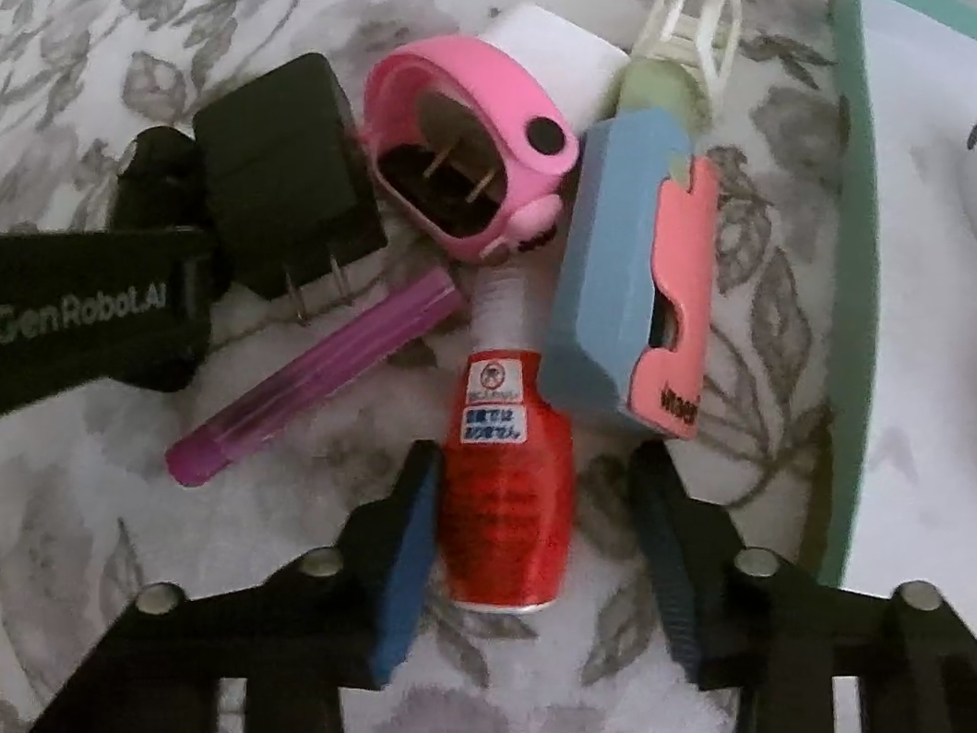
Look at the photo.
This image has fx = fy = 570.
If I put my fingers on the right side of the black charger, from the camera's view, are they between the black charger and the white block near (551, 54)? -> yes
If the red bottle near (509, 488) tows the black charger behind it, which way is the pair heading in the image, right or left? -> right
If the photo were rotated 180 degrees, which side would the green-rimmed white tray near (855, 211) end up on, right or left? -> left
